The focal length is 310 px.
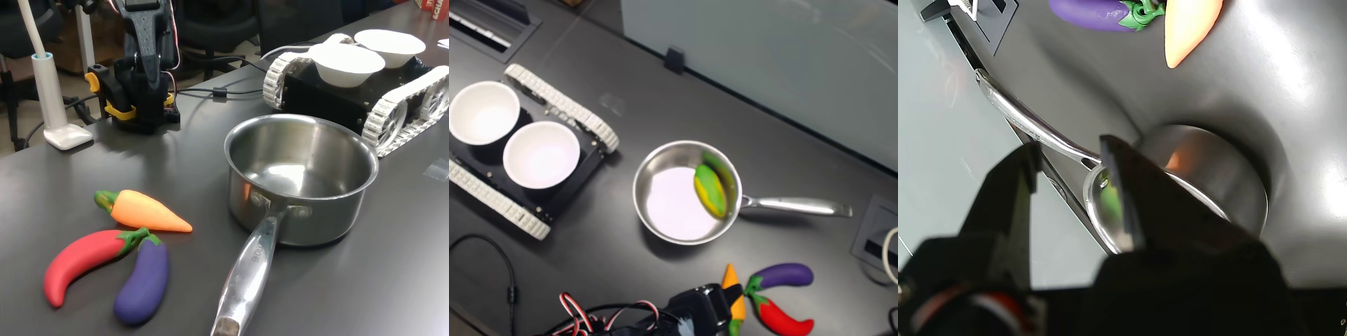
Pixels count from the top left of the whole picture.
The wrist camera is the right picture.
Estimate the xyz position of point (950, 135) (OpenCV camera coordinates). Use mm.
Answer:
(-318, -67, 510)

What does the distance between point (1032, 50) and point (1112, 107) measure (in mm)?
166

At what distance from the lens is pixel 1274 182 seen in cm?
30.0

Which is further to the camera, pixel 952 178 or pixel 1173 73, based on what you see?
pixel 952 178

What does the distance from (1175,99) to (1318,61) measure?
0.172m

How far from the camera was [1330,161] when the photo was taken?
0.779ft

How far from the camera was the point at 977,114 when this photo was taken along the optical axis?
0.543m

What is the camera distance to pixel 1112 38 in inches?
12.77

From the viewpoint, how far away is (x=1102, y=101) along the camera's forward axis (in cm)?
39.8

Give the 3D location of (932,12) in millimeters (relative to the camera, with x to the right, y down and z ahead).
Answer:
(-398, -344, 469)

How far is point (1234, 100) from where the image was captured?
0.278 meters

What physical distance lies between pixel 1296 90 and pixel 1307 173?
94 mm

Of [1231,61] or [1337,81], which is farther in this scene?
[1231,61]

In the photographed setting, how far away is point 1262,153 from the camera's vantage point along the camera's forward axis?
292 millimetres

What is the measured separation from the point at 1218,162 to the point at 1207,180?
0.030 metres

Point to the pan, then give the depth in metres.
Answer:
(1214,175), 0.259 metres

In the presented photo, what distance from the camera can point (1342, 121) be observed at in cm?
20.6

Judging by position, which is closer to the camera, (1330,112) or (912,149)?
(1330,112)
